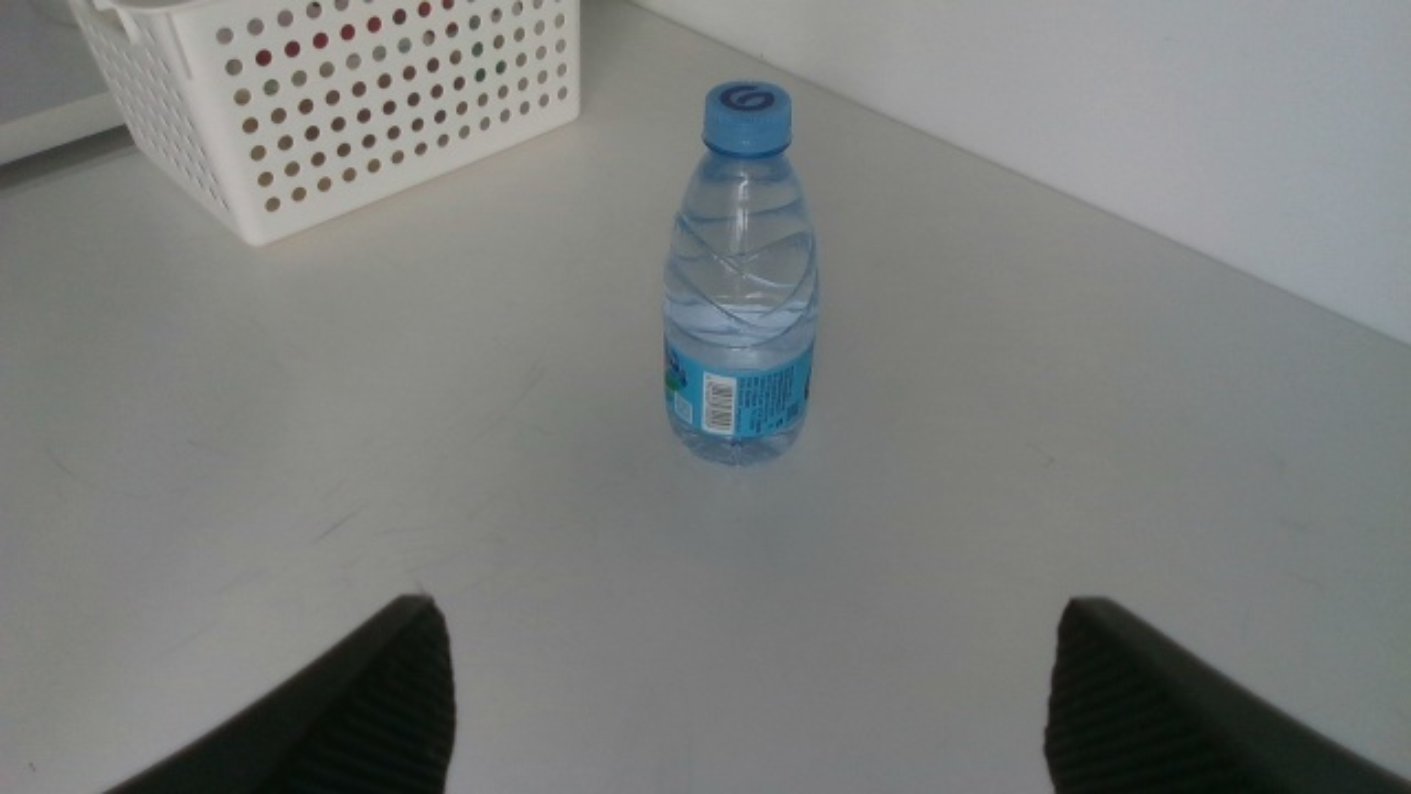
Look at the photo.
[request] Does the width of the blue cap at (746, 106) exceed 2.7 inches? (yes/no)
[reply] No.
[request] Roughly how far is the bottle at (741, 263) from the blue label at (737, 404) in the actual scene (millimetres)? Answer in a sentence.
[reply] A straight line from the bottle at (741, 263) to the blue label at (737, 404) would be 69 millimetres long.
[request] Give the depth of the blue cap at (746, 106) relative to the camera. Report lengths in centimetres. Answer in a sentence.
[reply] From where the picture was taken, the blue cap at (746, 106) is about 35.6 centimetres away.
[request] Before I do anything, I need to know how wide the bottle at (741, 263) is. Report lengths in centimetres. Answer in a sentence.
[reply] The width across the bottle at (741, 263) works out to 6.1 centimetres.
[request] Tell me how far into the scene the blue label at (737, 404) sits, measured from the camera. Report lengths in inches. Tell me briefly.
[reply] The blue label at (737, 404) sits 16.8 inches from the camera.
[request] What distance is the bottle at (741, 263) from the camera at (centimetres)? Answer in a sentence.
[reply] In this image, the depth of the bottle at (741, 263) is roughly 38.4 centimetres.
